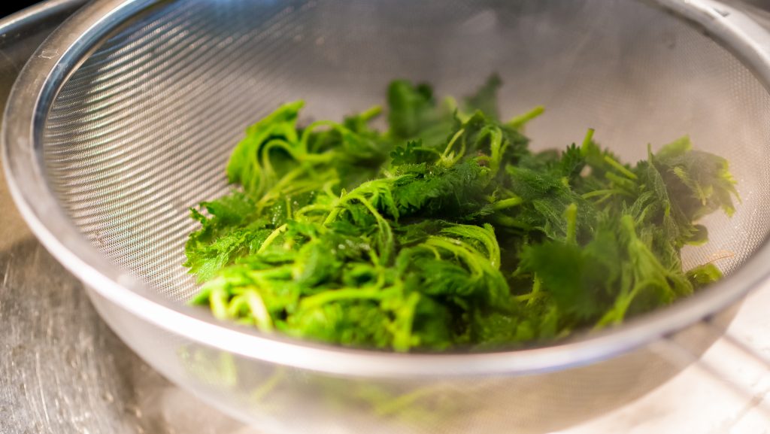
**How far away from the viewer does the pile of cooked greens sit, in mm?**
219 millimeters

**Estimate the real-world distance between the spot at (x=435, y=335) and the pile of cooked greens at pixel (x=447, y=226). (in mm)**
46 millimeters

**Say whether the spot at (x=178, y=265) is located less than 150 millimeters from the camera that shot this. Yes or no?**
no

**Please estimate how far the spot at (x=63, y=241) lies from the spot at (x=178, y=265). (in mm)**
66 millimeters

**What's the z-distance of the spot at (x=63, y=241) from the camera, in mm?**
186 millimeters

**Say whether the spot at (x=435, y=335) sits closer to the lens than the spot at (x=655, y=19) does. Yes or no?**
yes

